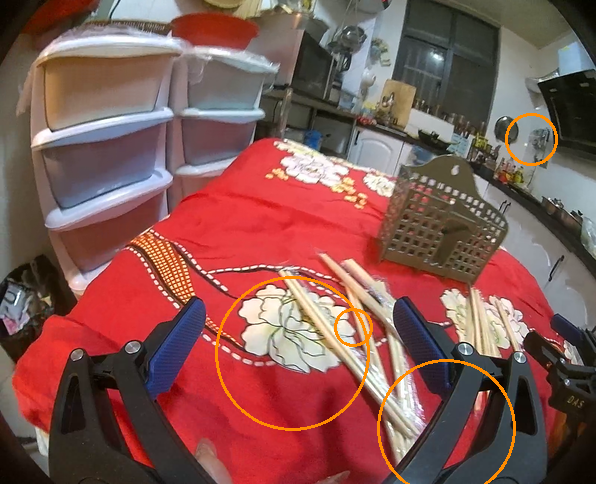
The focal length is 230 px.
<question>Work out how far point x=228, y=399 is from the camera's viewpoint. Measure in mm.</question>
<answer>116 millimeters</answer>
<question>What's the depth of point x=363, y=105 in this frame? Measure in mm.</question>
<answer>2002 millimeters</answer>
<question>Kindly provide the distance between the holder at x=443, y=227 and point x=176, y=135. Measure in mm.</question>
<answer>611 millimeters</answer>
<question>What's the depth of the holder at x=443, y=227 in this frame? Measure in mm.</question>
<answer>252 millimeters</answer>
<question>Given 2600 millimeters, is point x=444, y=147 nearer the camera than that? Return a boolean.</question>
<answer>True</answer>
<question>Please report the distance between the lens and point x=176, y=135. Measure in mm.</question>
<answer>493 millimeters</answer>
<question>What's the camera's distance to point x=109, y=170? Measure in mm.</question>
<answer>346 millimeters</answer>
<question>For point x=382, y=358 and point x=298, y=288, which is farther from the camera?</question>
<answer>Point x=298, y=288</answer>
